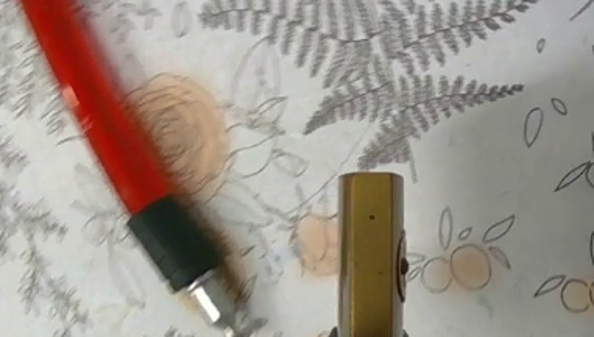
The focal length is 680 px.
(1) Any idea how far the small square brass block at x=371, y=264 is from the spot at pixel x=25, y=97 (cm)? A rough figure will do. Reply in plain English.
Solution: Roughly 16 centimetres.
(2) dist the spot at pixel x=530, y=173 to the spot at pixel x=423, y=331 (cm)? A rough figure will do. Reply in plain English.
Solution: That's roughly 5 centimetres.
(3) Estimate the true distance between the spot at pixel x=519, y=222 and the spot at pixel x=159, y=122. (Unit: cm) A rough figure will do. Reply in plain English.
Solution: 11 centimetres
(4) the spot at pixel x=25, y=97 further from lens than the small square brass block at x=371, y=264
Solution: yes
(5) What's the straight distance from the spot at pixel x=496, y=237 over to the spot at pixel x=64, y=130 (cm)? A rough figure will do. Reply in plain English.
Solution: approx 14 centimetres
